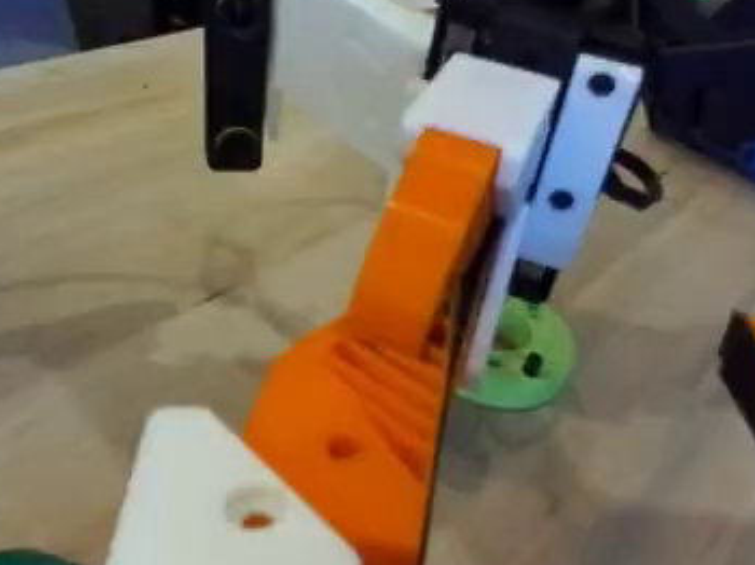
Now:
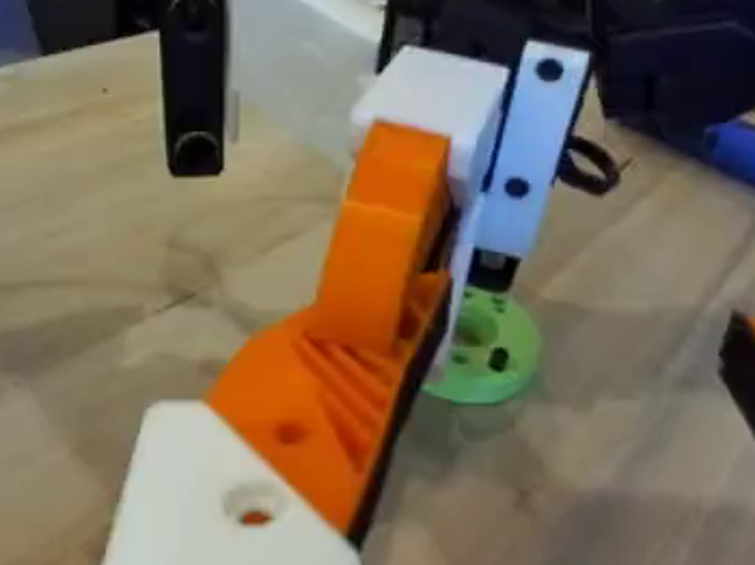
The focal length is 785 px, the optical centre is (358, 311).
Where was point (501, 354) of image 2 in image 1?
[535, 360]
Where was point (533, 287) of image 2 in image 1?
[568, 296]
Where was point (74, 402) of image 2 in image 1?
[112, 390]
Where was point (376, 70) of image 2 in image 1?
[425, 75]
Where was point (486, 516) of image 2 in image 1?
[517, 521]
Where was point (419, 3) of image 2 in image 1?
[471, 11]
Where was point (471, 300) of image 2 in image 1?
[508, 308]
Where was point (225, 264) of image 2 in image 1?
[260, 261]
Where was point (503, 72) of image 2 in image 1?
[555, 84]
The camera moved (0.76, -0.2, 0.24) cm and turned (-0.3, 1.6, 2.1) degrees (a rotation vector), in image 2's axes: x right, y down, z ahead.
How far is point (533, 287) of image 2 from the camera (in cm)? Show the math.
In image 1: (568, 296)
Lens distortion: small
Corrected for the turn = (568, 296) rotated by (0.3, -1.6, -2.1) degrees = (544, 285)
Shift in x = 544 − 533 = 11 px
Pixels from centre = 544 − 358 = 186 px
Depth = (focal length × move right − pixels from centre × move ahead) ÷ shift = (785 × 0.76 − 186 × 0.24) ÷ 11 = (596.6 − 44.64) ÷ 11 = 551.96 ÷ 11 = 50.2 cm
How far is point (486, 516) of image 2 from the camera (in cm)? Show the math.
In image 1: (517, 521)
Lens distortion: small
Corrected for the turn = (517, 521) rotated by (0.3, -1.6, -2.1) degrees = (502, 510)
Shift in x = 502 − 486 = 16 px
Pixels from centre = 502 − 358 = 144 px
Depth = (focal length × move right − pixels from centre × move ahead) ÷ shift = (785 × 0.76 − 144 × 0.24) ÷ 16 = (596.6 − 34.56) ÷ 16 = 562.04 ÷ 16 = 35.1 cm
